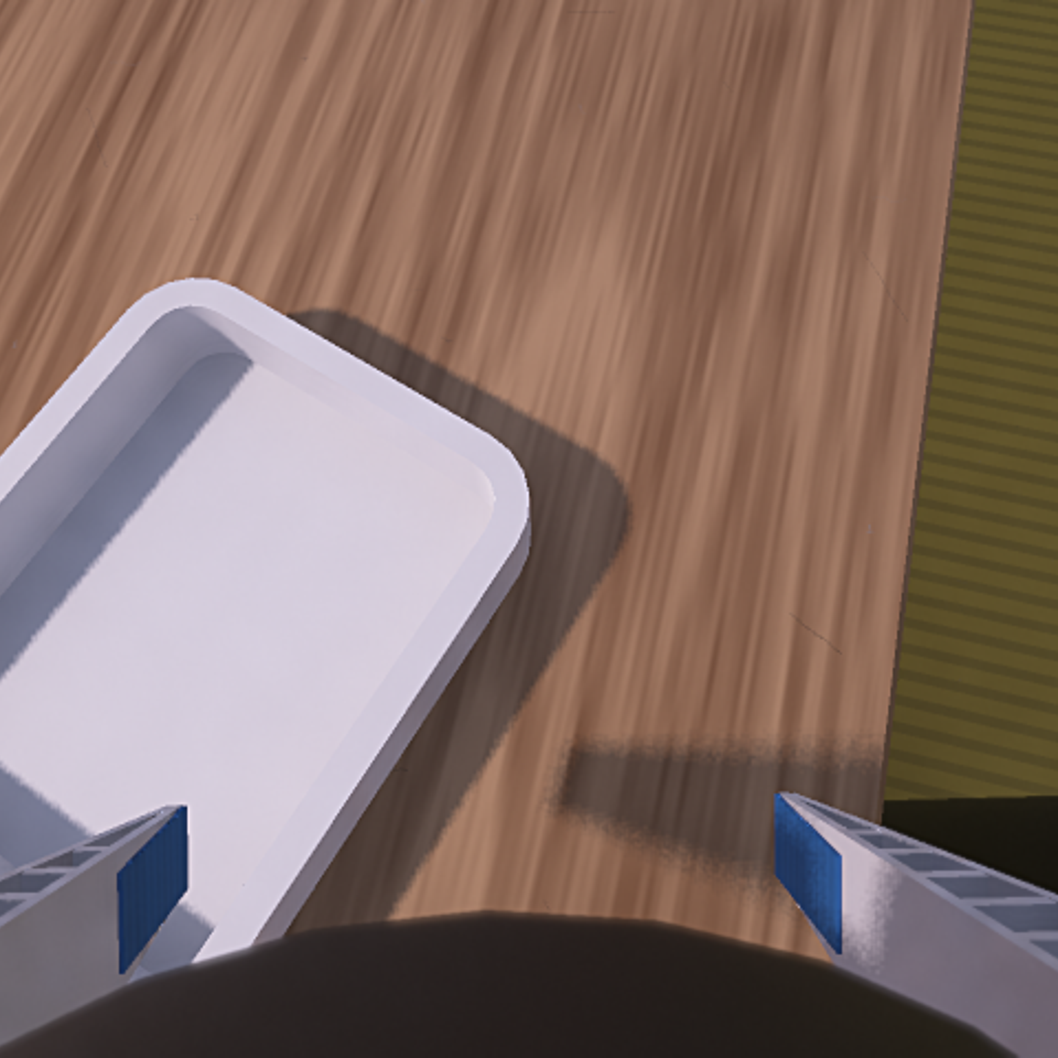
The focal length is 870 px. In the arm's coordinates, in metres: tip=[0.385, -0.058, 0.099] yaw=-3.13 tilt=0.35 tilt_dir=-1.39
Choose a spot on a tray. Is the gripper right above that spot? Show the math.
Tray: at (173, 620)
Where the gripper would land: (502, 830)
Offset right in the image ≈ -0.077 m
Offset up in the image ≈ 0.049 m
Image right, in the arm's axes = (cos(yaw), sin(yaw)) = (cos(-3.13), sin(-3.13)) = (-1.000, -0.012)
Image up, in the arm's axes = (-sin(yaw), cos(yaw)) = (0.012, -1.000)
Move = offset right × image right + offset up × image up = -0.077 × (-1.000, -0.012) + 0.049 × (0.012, -1.000) = (0.078, -0.048) m
Target = tip + move = (0.385, -0.058) + (0.078, -0.048) = (0.463, -0.106) m
Length of the move = √(0.078² + (-0.048)²) = 0.092 m
Lined up (within 0.02 m)? 0.092 ≥ 0.02, so no
